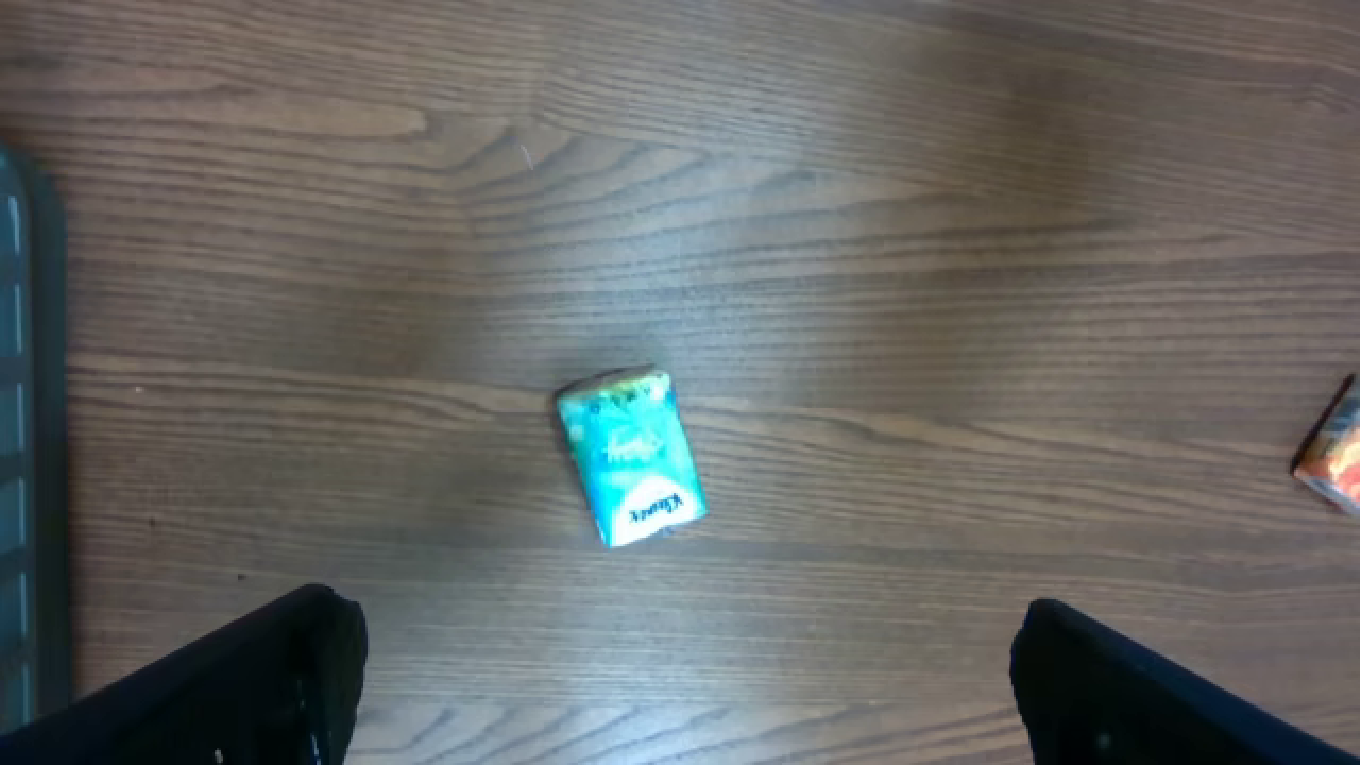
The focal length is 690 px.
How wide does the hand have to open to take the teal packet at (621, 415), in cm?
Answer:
5.0 centimeters
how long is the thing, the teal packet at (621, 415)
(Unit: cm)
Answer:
7.7 centimeters
